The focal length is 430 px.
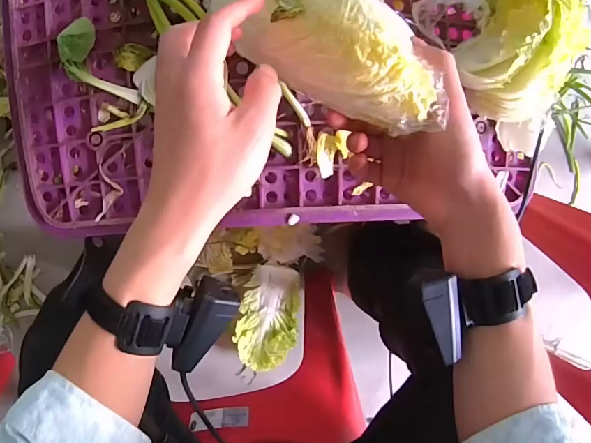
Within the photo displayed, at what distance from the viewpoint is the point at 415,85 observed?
0.270 meters

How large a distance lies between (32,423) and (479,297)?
32.2 centimetres

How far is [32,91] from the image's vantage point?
1.255ft

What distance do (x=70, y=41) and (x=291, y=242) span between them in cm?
55.1

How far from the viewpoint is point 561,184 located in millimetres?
892

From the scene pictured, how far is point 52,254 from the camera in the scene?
0.798m

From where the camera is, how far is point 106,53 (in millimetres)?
377

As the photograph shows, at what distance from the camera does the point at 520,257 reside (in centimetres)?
29.2

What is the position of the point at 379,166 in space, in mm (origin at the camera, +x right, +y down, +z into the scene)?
(71, -46, 355)

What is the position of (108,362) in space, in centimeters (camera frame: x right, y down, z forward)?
(-11.8, 8.9, 24.5)

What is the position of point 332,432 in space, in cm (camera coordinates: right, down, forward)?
(5.3, 25.9, 48.7)

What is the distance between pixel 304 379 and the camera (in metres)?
0.560

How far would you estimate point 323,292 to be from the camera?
792mm

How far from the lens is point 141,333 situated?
0.805 feet

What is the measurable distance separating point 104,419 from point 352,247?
0.635m
